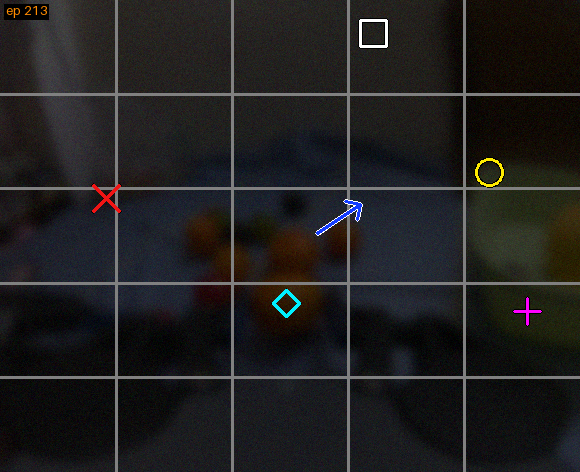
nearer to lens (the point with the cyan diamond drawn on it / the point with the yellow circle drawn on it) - the point with the cyan diamond drawn on it
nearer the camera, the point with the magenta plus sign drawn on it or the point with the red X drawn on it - the point with the magenta plus sign drawn on it
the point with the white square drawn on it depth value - 32.7 centimeters
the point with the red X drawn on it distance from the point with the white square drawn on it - 57.2 centimeters
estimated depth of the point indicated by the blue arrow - 31.5 centimeters
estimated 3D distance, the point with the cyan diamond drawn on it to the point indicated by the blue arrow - 21.2 centimeters
